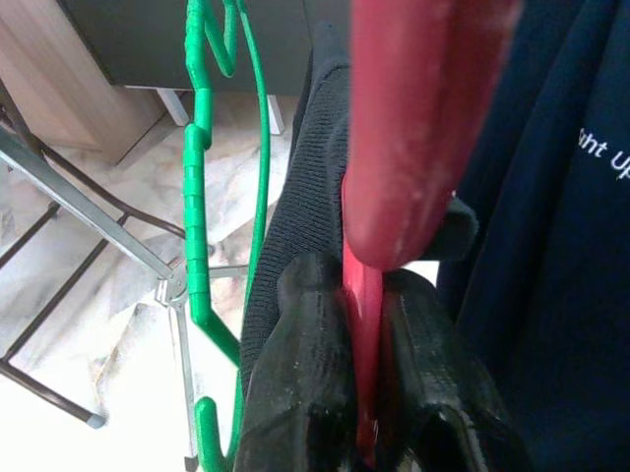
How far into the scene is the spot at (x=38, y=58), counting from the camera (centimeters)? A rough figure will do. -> Its depth is about 111cm.
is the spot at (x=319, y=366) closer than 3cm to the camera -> no
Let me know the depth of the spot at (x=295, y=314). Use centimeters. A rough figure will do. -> I'd estimate 7cm.
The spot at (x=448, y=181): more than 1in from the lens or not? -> yes
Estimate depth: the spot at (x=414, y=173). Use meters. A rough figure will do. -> 0.06m from the camera.
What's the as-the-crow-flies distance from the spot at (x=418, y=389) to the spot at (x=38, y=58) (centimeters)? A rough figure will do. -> They're about 142cm apart.
